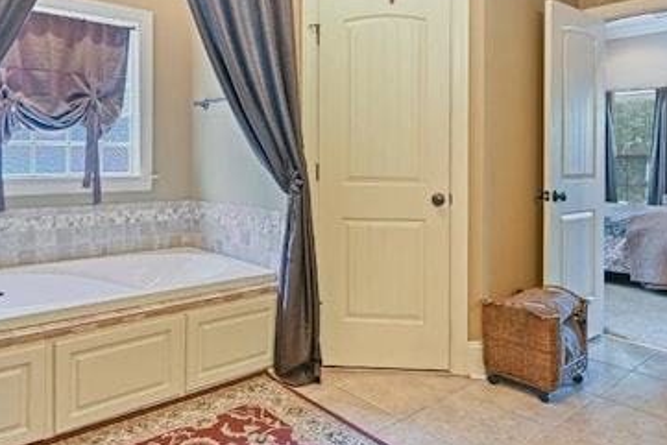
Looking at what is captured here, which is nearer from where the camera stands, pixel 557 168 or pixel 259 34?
pixel 259 34

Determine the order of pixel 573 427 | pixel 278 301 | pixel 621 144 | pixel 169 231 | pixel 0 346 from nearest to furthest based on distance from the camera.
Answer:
pixel 0 346 < pixel 573 427 < pixel 278 301 < pixel 169 231 < pixel 621 144

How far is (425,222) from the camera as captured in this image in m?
2.87

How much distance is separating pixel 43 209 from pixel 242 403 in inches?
67.0

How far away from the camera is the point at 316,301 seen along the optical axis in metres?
2.82

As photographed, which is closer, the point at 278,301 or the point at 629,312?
the point at 278,301

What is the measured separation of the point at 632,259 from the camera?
182 inches

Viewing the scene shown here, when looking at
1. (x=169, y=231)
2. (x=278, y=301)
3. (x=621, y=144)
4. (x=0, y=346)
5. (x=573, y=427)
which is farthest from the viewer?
(x=621, y=144)

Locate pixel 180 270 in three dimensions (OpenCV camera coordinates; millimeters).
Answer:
(-962, 286, 3402)

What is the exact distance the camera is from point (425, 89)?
9.10 feet

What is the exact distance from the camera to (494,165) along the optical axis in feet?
9.48

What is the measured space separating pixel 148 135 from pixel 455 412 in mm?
2507

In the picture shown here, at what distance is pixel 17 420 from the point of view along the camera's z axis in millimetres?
2084

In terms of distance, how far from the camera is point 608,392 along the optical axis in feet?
9.00

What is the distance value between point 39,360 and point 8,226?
1282mm

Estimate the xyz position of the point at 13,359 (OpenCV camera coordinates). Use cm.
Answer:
(-119, 50, 205)

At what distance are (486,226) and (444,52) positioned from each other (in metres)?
0.93

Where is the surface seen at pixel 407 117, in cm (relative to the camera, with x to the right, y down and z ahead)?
(39, -56, 281)

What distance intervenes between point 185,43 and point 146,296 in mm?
2025

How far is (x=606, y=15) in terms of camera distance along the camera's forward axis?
325cm

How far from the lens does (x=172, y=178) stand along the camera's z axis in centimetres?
369

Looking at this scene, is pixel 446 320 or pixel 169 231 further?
pixel 169 231

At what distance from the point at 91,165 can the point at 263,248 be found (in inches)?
47.6
